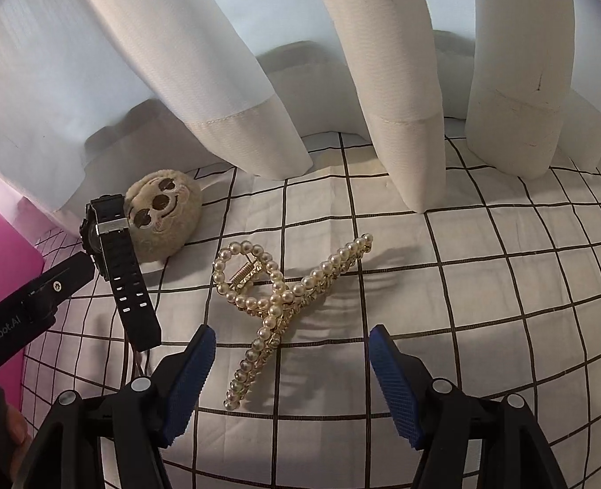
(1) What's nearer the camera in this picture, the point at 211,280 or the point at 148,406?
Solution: point at 148,406
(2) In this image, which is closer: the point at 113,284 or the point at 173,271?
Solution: point at 113,284
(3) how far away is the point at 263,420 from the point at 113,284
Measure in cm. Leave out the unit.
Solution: 11.5
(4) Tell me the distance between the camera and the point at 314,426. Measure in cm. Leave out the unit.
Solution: 11.0
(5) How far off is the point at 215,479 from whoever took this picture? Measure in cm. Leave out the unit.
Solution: 10.0
